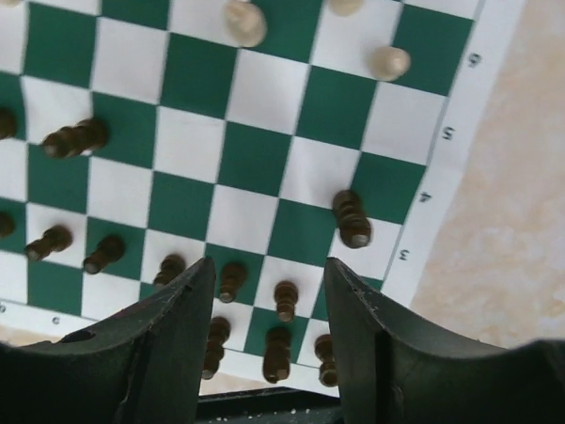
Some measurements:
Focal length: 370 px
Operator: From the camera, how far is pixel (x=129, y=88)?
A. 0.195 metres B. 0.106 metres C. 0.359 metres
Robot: A. 0.195 metres
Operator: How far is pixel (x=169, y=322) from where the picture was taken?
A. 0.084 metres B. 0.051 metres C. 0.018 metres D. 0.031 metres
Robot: A. 0.084 metres
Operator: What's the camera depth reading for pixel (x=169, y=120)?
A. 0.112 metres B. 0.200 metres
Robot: B. 0.200 metres
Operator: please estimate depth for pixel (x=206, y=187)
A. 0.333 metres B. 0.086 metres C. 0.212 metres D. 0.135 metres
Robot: C. 0.212 metres
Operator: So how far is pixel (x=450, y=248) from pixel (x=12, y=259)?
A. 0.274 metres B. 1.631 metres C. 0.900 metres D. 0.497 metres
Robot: A. 0.274 metres
